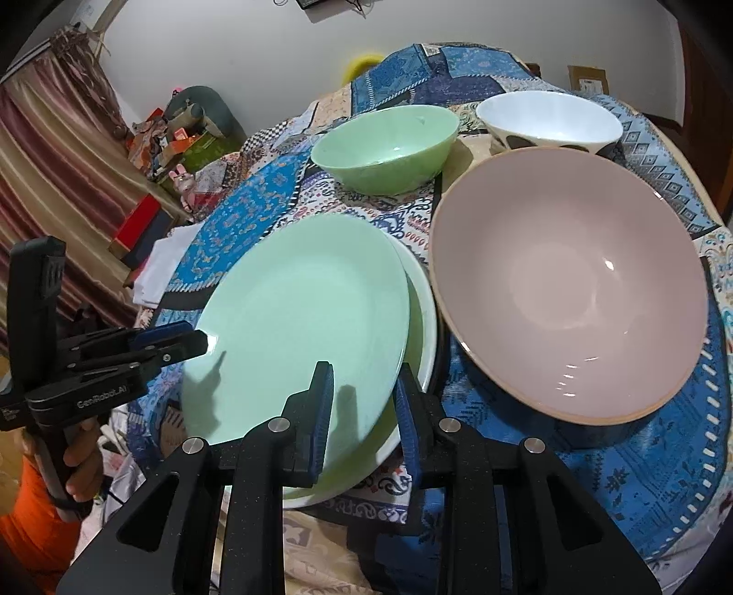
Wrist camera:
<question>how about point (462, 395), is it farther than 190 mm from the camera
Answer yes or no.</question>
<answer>no</answer>
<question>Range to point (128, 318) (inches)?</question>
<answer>approximately 51.4 in</answer>
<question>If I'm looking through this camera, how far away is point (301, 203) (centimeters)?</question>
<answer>approximately 30.3 cm</answer>
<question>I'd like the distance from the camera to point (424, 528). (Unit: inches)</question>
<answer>approximately 3.8 in</answer>
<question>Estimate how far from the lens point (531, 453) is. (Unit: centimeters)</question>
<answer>approximately 6.0 cm</answer>
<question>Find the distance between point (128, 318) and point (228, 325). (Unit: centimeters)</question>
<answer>approximately 170.3 cm</answer>
